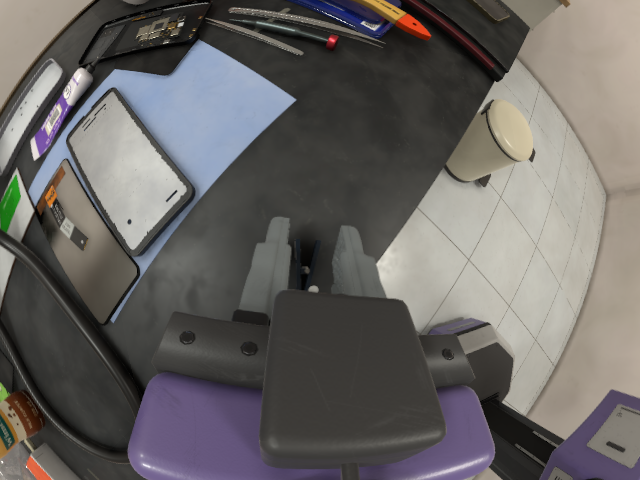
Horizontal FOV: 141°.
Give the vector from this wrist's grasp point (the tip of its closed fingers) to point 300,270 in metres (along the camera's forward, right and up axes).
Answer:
(0.018, -0.008, -0.020)

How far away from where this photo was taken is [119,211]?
16.1 centimetres

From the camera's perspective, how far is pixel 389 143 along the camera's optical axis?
0.20 m

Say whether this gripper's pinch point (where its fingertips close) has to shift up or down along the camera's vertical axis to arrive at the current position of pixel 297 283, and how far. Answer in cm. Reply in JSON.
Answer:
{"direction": "down", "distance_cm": 2.9}

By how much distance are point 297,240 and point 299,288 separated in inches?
1.29

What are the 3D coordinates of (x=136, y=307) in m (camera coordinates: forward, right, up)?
(0.166, -0.147, -0.054)

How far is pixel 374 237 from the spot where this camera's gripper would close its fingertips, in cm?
5.9

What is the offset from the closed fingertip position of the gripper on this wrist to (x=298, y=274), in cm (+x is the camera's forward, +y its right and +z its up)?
(1.7, -1.0, -2.3)

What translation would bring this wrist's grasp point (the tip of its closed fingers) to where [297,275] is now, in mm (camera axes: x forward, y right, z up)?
(17, -10, -24)

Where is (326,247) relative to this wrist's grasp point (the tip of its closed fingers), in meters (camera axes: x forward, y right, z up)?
(0.031, 0.010, -0.005)

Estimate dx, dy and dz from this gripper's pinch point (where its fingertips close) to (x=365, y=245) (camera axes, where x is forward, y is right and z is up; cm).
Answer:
(3.5, 3.9, -0.4)

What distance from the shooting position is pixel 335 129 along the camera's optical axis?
19.5cm

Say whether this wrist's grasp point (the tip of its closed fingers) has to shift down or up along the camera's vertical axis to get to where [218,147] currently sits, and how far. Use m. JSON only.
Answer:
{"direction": "up", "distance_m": 0.072}

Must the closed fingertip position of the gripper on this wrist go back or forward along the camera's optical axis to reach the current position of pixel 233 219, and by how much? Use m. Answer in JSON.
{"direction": "forward", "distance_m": 0.023}

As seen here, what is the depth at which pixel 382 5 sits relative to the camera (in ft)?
0.61

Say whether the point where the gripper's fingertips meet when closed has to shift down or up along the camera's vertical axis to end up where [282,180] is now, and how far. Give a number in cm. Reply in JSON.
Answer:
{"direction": "up", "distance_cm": 4.5}

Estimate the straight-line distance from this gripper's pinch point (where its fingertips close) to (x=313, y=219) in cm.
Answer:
3.4

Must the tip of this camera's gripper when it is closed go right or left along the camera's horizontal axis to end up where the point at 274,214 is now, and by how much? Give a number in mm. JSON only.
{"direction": "left", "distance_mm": 28}
